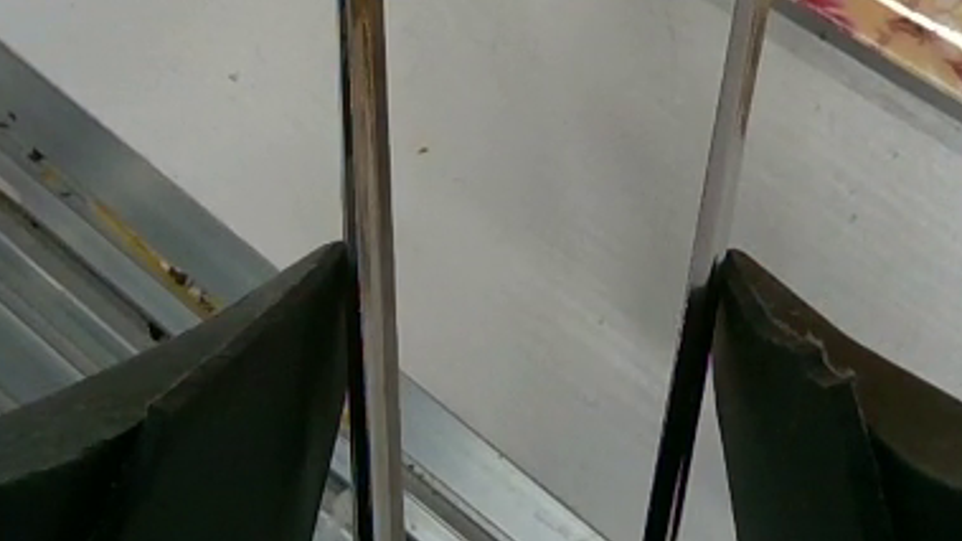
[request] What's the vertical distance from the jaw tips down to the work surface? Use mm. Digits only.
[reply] 102
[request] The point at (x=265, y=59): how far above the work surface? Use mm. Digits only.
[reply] 0
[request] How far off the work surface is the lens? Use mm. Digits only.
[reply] 243
